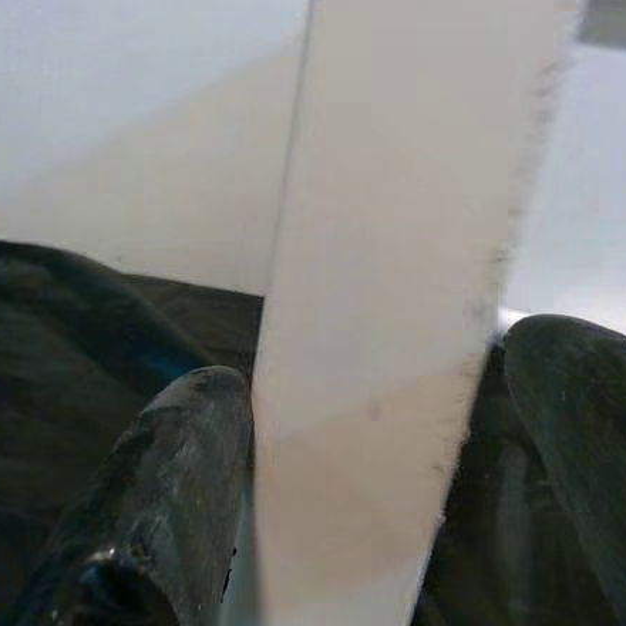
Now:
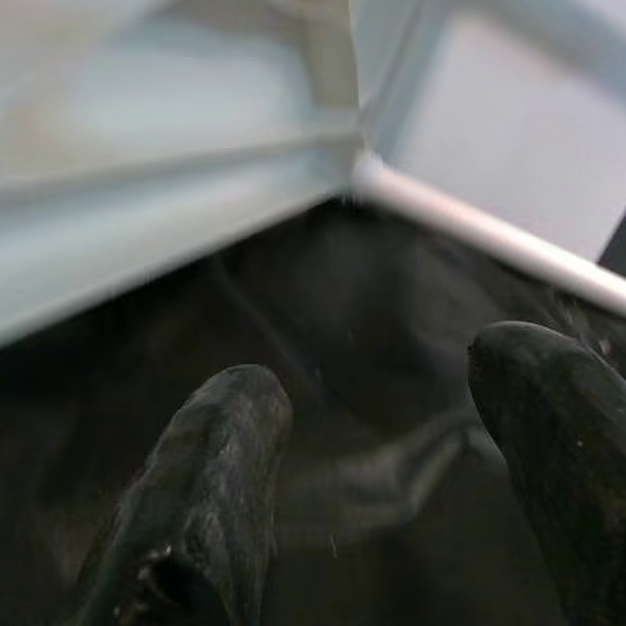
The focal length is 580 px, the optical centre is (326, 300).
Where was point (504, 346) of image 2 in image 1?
on the gripper
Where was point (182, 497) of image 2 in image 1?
on the gripper
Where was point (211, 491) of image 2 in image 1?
on the gripper
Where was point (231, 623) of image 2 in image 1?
on the gripper
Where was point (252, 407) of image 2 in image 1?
on the gripper
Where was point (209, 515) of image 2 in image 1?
on the gripper
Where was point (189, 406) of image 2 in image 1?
on the gripper
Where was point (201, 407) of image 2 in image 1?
on the gripper
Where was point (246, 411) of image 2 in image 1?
on the gripper
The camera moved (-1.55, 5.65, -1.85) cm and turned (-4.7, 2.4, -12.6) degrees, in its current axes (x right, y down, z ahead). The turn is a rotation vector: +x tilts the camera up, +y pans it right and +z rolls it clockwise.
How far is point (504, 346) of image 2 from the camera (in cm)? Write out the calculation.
Match in image 1: it moves with the camera, so can't triangulate
Depth by eye ≈ 8.8 cm
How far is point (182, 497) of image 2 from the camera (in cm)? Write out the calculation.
Match in image 1: it moves with the camera, so can't triangulate
Depth by eye ≈ 6.3 cm
